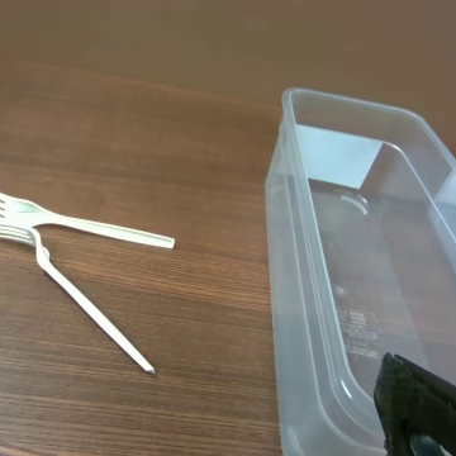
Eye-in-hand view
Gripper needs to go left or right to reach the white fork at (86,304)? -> Left
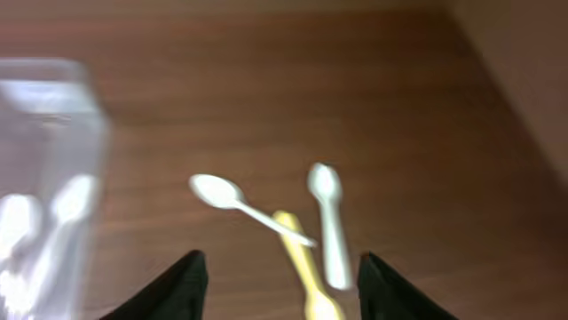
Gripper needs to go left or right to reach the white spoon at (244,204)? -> Left
